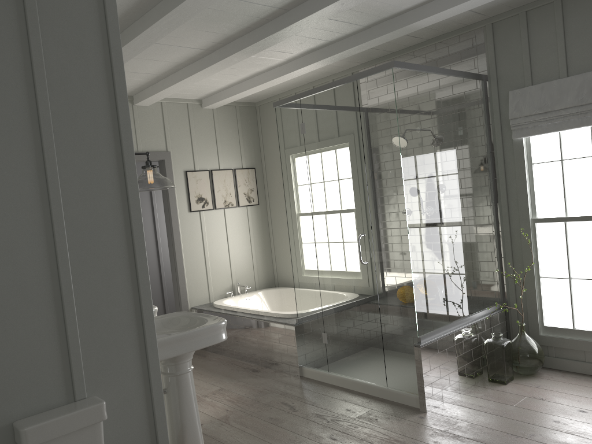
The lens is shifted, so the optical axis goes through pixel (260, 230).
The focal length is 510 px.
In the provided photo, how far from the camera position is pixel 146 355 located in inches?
91.1

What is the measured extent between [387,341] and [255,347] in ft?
5.04

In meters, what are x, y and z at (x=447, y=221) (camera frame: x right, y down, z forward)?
(1.38, -0.06, 3.75)

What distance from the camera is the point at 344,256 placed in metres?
3.91

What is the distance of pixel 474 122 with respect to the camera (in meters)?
4.03

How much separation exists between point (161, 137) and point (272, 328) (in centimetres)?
240

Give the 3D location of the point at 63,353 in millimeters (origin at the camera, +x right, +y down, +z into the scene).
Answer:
(-803, 505, 2088)

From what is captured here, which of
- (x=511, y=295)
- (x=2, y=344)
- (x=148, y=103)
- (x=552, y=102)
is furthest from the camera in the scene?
(x=148, y=103)

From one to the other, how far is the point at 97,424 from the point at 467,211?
3077 millimetres

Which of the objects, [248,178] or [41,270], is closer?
[41,270]

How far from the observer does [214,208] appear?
19.4ft

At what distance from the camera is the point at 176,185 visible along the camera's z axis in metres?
5.62

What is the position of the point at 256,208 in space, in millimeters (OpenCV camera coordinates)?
(-47, -260, 6310)

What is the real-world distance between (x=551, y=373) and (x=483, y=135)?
1.91 metres

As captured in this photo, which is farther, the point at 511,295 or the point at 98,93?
the point at 511,295

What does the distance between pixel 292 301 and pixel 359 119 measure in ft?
9.10

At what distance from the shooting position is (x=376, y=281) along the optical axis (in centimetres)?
370

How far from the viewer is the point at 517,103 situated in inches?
154

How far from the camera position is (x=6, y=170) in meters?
1.98

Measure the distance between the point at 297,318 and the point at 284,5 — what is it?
248 centimetres

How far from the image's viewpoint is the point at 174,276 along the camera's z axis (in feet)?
18.4

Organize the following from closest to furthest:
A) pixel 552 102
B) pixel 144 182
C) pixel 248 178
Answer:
pixel 144 182, pixel 552 102, pixel 248 178

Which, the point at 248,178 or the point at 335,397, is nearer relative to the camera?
the point at 335,397
